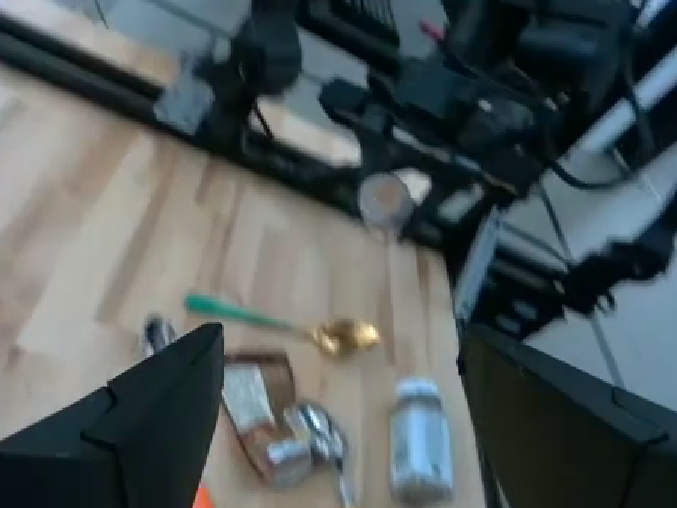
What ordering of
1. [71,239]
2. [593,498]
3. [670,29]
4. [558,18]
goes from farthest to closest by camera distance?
[670,29] > [71,239] > [558,18] > [593,498]

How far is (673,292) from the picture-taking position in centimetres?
323.1

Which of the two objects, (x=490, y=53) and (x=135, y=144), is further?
(x=135, y=144)

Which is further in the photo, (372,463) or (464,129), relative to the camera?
(372,463)

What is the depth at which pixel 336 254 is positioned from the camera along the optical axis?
0.612m

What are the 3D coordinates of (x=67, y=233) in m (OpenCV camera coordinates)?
(-0.254, -0.019, 0.440)

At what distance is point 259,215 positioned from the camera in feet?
1.928

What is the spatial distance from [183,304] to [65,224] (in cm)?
13.5

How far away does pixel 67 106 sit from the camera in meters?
0.544

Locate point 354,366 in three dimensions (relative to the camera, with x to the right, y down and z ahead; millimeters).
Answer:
(16, 117, 511)

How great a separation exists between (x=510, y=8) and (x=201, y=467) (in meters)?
0.407

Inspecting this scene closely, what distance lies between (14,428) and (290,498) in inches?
8.42

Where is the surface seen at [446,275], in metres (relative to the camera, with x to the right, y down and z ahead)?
(0.150, 0.031, 0.700)

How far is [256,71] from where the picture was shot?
0.529 m

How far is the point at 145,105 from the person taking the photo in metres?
0.592

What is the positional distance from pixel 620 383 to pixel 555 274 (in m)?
1.884

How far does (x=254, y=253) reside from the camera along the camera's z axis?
54.5 cm

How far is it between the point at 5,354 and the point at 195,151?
0.334 m

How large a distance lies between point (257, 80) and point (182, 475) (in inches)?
20.35

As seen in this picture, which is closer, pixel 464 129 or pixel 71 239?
pixel 464 129

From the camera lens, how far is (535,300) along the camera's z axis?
77.7 cm

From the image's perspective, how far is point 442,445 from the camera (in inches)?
17.60

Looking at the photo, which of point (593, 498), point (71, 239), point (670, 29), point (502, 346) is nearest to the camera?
point (593, 498)
